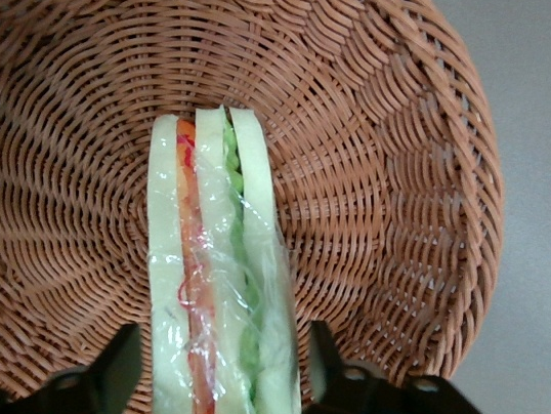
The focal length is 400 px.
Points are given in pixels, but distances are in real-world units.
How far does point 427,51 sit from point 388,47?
18mm

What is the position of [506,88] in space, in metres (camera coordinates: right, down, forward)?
(0.121, -0.062, 0.205)

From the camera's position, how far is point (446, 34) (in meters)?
0.145

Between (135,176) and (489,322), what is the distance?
22.4 cm

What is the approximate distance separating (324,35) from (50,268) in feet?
0.628

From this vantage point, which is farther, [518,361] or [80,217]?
[518,361]

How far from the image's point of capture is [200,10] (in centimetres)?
18.4

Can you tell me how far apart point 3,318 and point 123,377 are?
5.28 inches

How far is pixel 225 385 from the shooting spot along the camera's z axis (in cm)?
12.6

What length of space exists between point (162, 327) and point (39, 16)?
0.153m

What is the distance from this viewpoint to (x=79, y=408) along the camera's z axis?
10.0cm

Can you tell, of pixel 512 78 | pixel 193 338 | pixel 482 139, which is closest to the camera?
pixel 193 338

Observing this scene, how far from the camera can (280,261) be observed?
15.3 centimetres

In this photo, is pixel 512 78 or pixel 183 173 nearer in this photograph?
pixel 183 173

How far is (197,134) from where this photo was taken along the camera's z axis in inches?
6.49

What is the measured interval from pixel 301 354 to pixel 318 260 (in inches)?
2.40

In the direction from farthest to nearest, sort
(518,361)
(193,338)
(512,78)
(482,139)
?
(518,361), (512,78), (482,139), (193,338)

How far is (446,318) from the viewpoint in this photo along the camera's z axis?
0.177m

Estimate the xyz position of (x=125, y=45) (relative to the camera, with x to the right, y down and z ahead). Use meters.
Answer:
(-0.071, -0.077, 0.189)

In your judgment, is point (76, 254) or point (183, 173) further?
point (76, 254)

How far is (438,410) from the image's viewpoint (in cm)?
9.6

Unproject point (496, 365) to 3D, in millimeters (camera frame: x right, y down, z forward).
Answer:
(140, 100, 248)

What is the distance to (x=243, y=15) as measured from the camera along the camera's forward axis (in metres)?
0.185
